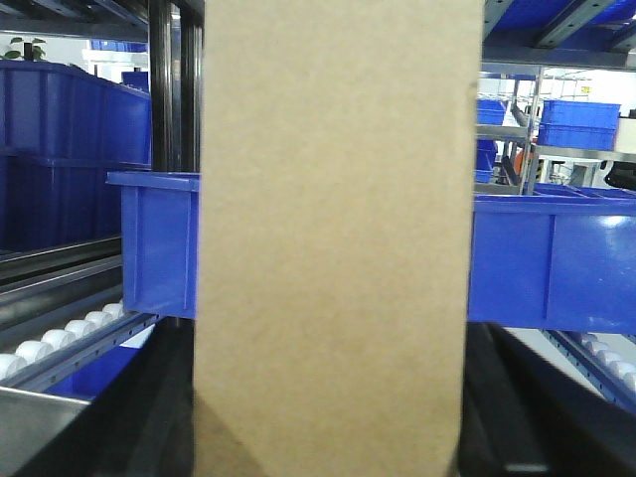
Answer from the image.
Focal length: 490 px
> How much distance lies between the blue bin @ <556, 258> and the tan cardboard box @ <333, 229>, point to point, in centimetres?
63.6 centimetres
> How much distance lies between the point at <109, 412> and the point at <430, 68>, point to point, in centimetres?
7.3 centimetres
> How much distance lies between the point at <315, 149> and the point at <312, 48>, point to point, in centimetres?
1.6 centimetres
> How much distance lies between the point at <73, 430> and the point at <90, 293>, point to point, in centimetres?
67.0 centimetres
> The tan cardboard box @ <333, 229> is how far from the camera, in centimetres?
8.2 centimetres
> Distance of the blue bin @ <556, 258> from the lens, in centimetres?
63.8 centimetres
